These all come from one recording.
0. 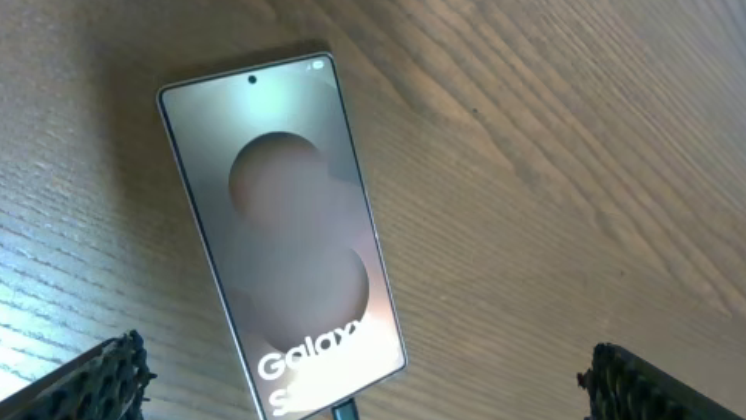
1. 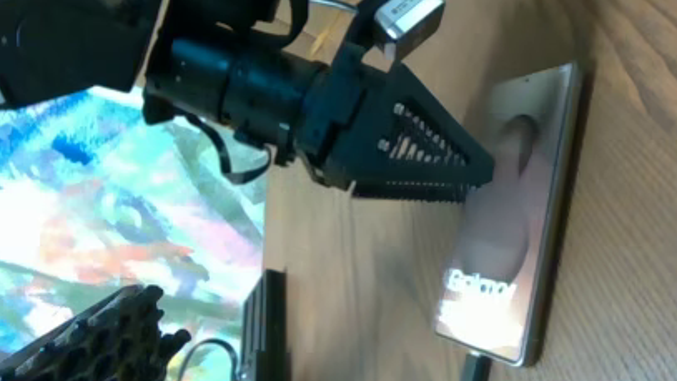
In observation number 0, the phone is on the left.
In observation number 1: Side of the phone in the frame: right.
